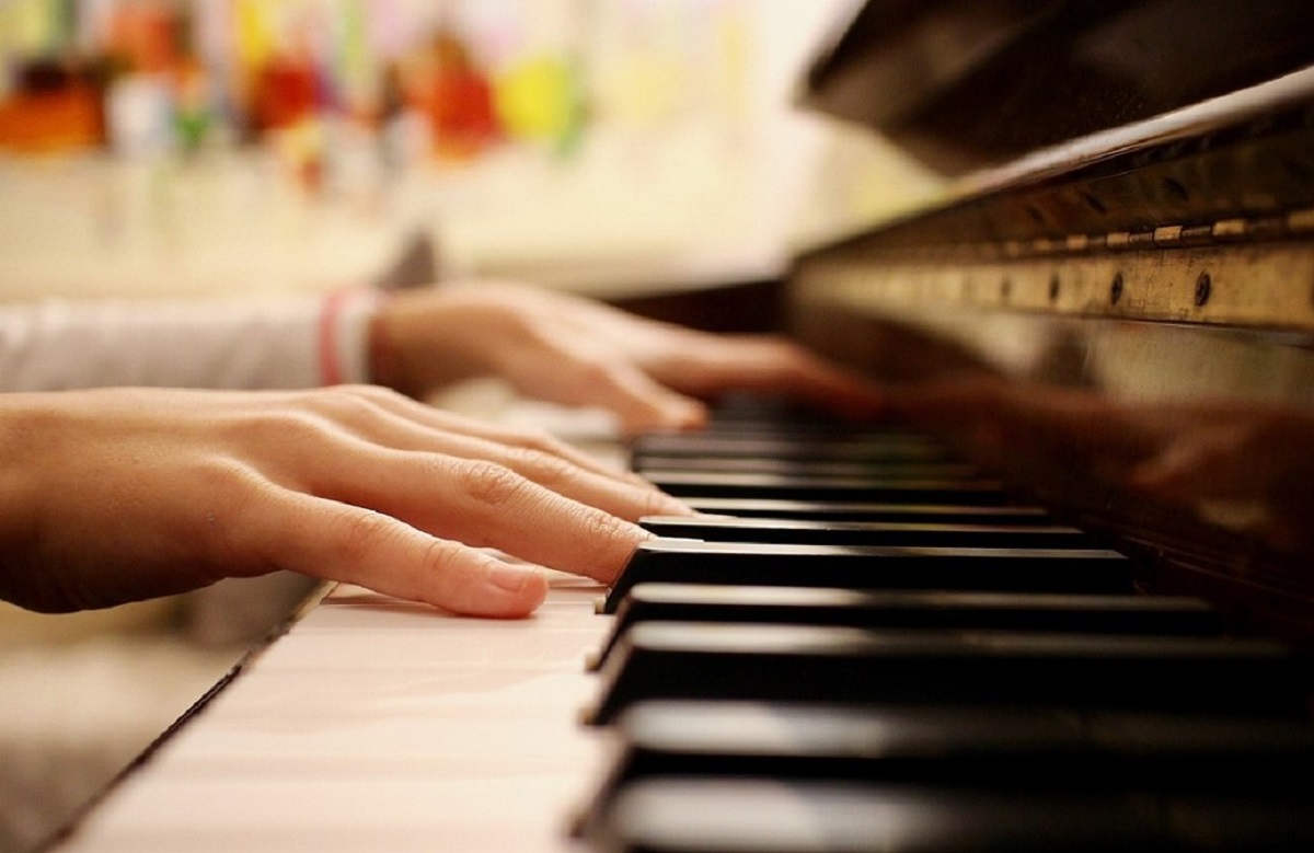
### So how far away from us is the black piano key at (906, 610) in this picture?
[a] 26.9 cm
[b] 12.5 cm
[a]

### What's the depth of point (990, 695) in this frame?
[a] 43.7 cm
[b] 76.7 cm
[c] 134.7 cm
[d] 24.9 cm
[d]

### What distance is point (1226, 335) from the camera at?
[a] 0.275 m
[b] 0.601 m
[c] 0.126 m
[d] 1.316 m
[a]

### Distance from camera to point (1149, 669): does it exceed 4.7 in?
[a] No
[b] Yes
[b]

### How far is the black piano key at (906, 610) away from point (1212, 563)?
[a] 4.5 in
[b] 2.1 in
[b]

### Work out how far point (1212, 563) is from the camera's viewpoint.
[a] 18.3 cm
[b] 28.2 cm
[b]

